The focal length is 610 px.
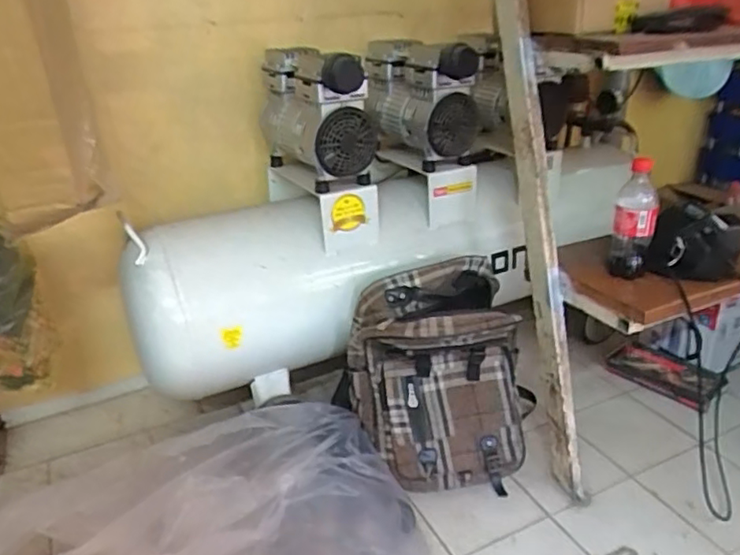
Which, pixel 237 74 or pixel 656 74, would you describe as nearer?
pixel 237 74

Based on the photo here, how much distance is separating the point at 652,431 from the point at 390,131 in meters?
0.796

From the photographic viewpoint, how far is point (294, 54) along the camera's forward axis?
1.076 m

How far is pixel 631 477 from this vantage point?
111.0cm

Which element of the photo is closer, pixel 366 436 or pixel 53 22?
pixel 53 22

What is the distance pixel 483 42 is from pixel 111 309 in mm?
959

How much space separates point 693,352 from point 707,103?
69.9 cm

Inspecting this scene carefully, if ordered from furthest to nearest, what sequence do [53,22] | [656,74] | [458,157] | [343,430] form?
[656,74] > [458,157] > [343,430] > [53,22]

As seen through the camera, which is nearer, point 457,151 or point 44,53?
point 44,53

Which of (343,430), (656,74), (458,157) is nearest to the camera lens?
(343,430)

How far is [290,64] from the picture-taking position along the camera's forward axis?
107.0 centimetres

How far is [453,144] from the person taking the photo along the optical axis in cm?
114.5

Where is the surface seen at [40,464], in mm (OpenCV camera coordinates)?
(-670, 381, 1236)

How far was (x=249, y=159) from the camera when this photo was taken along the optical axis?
1.272 m

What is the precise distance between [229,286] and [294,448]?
29.6 cm

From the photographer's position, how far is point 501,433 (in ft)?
3.593

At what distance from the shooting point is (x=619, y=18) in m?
0.880

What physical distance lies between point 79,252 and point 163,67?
407 millimetres

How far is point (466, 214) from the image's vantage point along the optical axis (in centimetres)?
123.7

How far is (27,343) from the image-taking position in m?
0.970

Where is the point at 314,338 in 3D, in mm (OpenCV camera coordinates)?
(-104, 115, 1148)

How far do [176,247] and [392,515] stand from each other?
575mm

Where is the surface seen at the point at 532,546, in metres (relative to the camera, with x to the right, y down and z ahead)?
(0.265, 0.439, 0.992)
